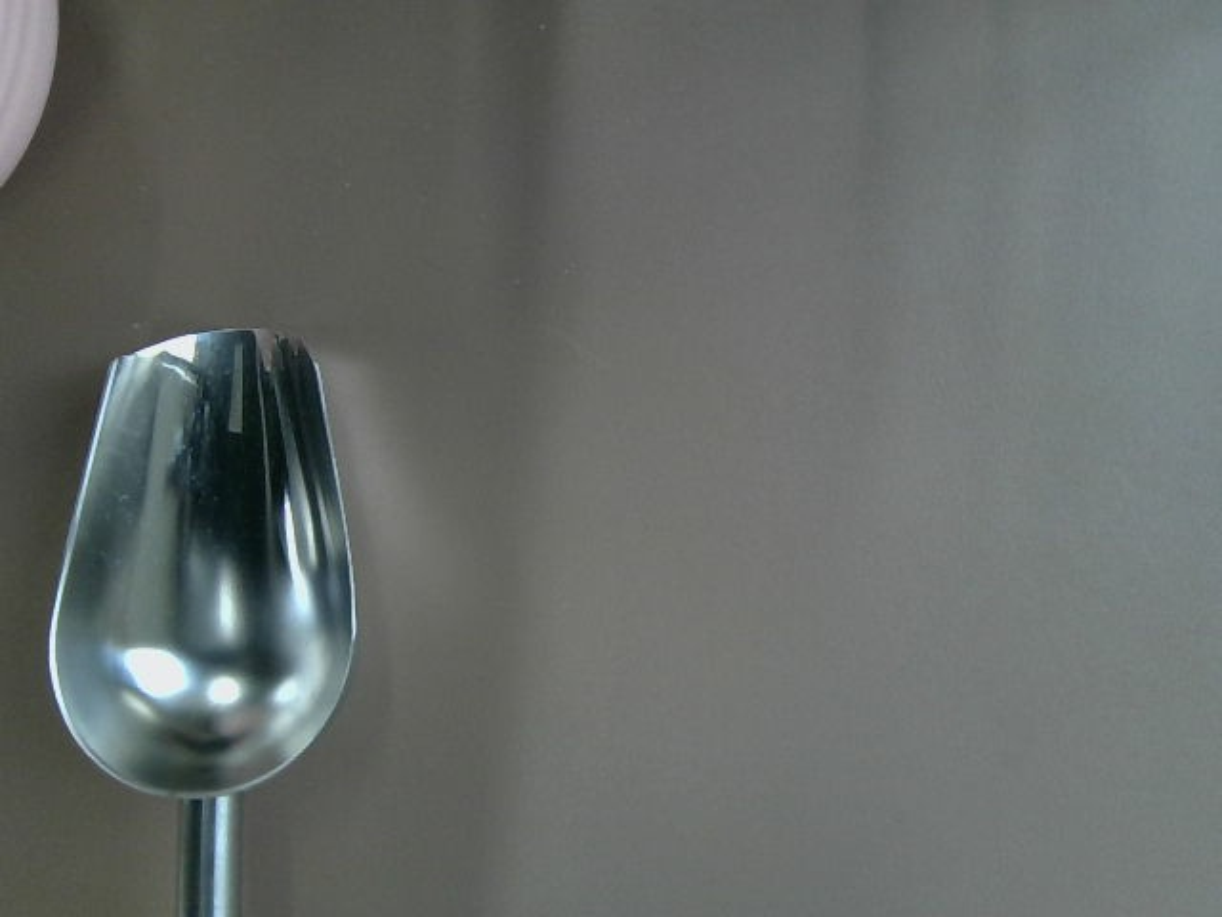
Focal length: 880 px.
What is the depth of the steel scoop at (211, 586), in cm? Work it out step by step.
True size: about 14.6 cm
Endpoints: (171, 793), (261, 331)
Apparent size = sqrt((261 - 171)^2 + (793 - 331)^2) = 471 px
Depth = focal length * true size / apparent size = 880 * 14.6 / 471 = 27.3 cm
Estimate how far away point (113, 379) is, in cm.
28.0
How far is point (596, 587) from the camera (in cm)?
30.1
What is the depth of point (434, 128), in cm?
29.3
